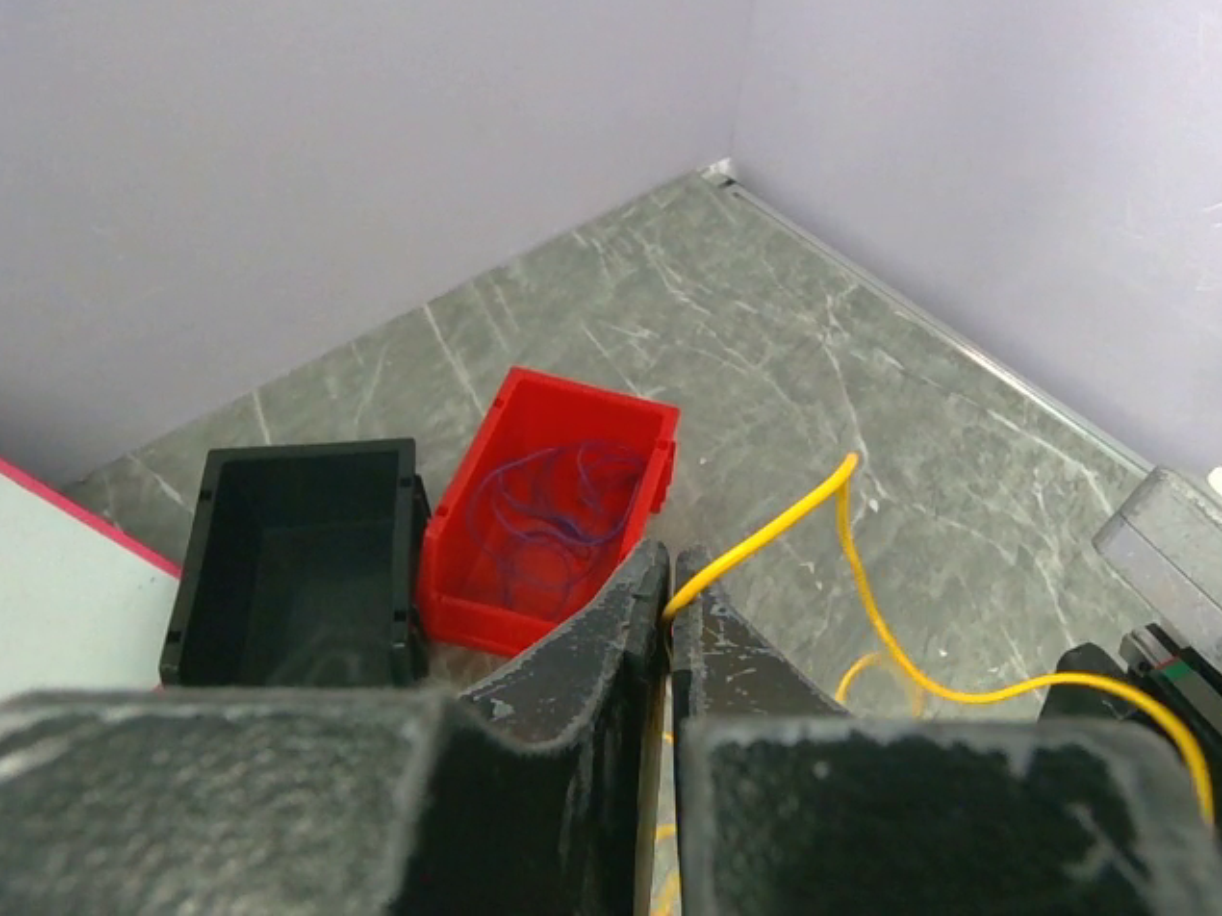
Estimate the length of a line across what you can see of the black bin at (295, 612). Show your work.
True size ≈ 12.4 cm
Edges: (185, 562), (416, 562)
Apparent size = 416 − 185 = 231 px
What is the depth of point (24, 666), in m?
0.410
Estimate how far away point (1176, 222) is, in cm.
61.9
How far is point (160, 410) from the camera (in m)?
0.582
